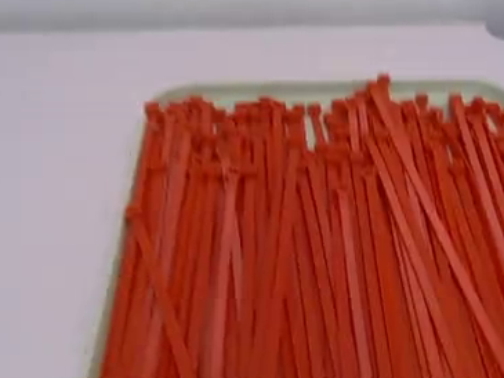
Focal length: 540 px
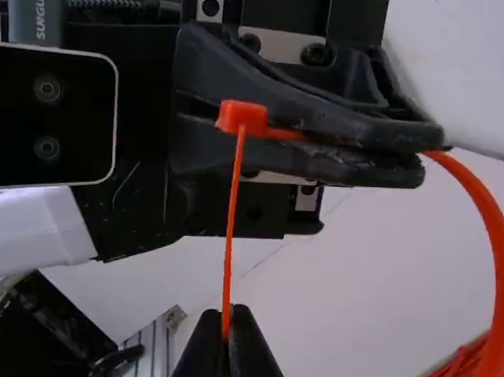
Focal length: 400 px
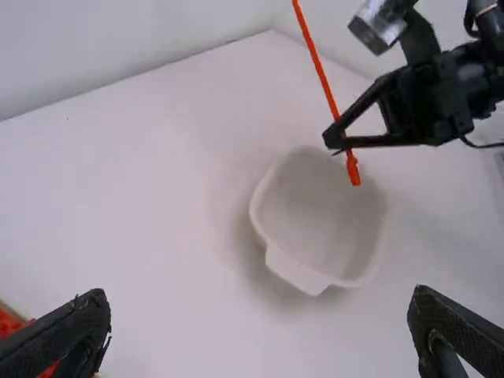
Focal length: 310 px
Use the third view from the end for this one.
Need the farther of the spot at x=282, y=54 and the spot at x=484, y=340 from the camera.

The spot at x=282, y=54.

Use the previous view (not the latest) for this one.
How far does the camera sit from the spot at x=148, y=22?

17.6 centimetres.

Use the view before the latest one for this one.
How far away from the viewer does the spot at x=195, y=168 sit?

11.2 centimetres.

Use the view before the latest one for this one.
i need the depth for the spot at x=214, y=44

10.4 centimetres.

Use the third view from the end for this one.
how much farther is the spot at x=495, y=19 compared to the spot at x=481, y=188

21.2 centimetres.

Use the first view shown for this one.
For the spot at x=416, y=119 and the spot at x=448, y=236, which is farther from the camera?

The spot at x=416, y=119.

